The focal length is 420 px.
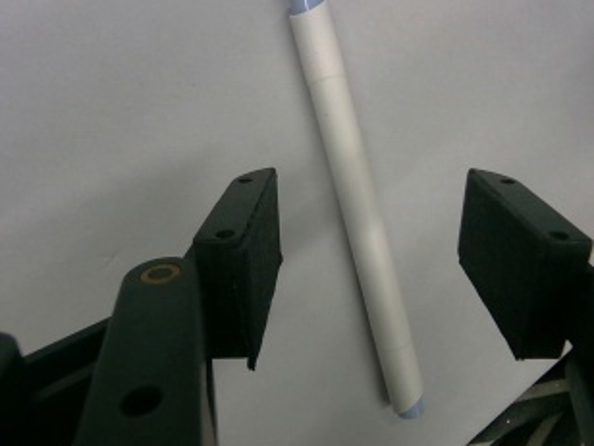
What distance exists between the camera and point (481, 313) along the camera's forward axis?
0.159 m

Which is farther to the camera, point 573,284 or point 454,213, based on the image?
point 454,213

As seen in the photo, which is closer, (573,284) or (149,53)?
(573,284)

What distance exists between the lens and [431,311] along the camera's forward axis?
155 millimetres

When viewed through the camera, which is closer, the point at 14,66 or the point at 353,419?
the point at 14,66

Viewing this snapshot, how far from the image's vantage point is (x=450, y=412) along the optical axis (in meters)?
0.160

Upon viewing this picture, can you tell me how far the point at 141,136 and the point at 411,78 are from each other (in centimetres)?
9.3

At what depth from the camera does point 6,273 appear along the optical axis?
13.2cm

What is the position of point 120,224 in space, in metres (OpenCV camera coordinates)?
(-0.054, 0.001, 0.136)

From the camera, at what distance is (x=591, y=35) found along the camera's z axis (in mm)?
156

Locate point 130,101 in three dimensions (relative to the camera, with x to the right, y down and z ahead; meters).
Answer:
(-0.050, -0.037, 0.133)

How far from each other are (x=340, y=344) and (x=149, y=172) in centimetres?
8.7

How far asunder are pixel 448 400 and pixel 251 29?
6.05 inches

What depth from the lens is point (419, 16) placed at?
0.476 feet

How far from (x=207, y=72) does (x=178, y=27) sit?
1.5cm

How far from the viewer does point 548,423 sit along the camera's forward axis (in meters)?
0.166

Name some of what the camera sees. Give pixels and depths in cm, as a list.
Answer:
- slim white pen [357, 201]: 14.0 cm

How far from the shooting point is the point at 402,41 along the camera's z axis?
0.145 meters
